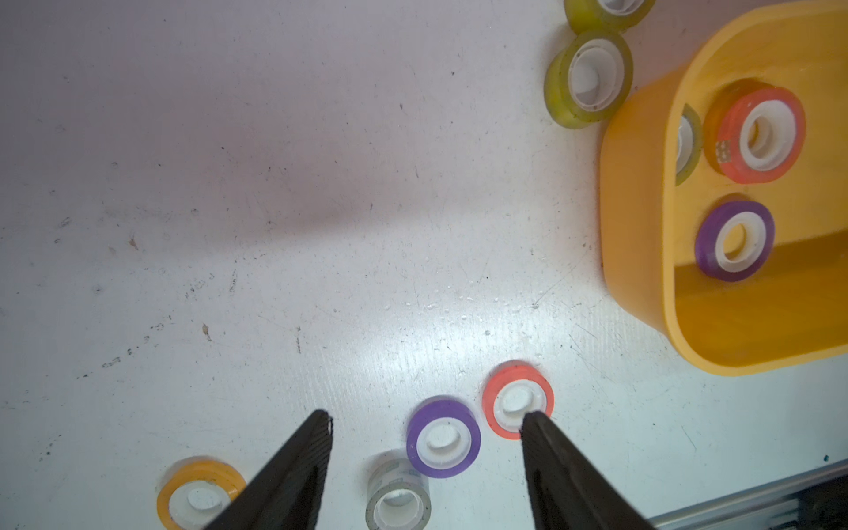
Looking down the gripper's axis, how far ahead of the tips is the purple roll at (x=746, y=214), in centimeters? approx. 13.4 centimeters
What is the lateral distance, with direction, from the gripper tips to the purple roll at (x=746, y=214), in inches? right 8.8 inches
